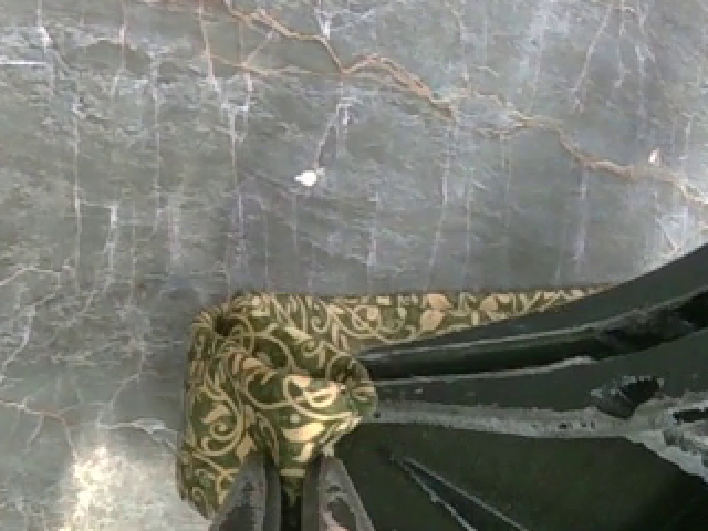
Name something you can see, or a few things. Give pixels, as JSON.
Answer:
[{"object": "olive-gold tie", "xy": [271, 388]}]

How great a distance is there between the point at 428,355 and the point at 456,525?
30 millimetres

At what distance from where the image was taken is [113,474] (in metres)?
0.195

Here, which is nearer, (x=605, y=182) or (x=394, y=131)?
(x=394, y=131)

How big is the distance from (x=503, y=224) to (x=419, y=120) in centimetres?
3.5

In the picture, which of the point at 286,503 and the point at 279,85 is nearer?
the point at 286,503

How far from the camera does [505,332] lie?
16.8cm

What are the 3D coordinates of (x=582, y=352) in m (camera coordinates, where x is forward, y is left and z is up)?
(0.161, -0.038, -0.015)

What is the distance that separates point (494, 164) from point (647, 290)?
0.087 metres

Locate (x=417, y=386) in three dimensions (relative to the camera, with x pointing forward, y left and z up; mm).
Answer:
(158, -10, -20)

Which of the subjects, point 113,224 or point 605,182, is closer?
point 113,224

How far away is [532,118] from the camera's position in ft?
0.812

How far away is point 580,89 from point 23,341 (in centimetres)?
15.4

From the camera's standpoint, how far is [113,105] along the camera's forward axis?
0.195 metres

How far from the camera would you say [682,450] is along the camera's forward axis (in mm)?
131

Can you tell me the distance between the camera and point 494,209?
0.796ft

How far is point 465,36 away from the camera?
23.7 cm

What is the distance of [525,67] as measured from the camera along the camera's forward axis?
0.807 ft
